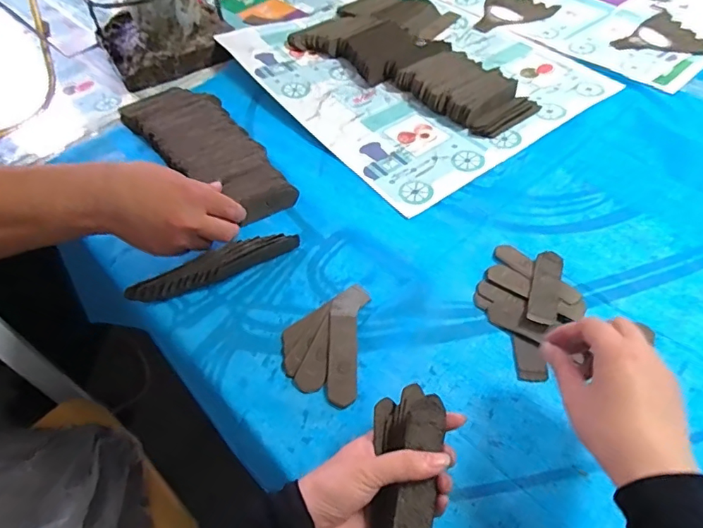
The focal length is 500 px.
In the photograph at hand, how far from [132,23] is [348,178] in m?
0.46

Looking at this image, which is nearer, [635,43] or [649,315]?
[649,315]

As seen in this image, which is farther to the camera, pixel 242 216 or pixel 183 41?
pixel 183 41

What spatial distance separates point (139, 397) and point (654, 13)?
126.3 centimetres

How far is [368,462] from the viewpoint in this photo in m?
0.32

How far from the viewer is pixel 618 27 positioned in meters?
0.78

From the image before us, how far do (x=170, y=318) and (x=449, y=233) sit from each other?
0.30 m

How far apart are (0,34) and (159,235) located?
2.475 ft

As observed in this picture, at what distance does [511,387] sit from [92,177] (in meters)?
0.42

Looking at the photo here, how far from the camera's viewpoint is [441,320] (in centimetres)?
47.6

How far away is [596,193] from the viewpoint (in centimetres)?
56.8

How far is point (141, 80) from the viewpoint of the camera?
737 mm

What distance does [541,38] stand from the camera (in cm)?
77.5

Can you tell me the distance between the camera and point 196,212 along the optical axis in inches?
18.96

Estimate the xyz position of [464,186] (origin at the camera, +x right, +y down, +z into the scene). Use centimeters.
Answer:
(13.2, -8.8, 59.2)

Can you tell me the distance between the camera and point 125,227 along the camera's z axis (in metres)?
0.48

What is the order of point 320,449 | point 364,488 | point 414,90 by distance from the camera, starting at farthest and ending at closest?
point 414,90 > point 320,449 > point 364,488

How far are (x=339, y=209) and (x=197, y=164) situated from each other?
0.18 metres

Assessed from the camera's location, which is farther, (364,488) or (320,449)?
(320,449)

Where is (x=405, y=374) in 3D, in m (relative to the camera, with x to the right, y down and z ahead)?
(0.048, 0.101, 0.441)

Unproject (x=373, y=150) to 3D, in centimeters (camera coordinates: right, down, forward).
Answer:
(2.7, -14.0, 63.9)

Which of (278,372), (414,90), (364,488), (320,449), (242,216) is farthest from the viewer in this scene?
(414,90)

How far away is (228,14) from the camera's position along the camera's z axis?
0.86m
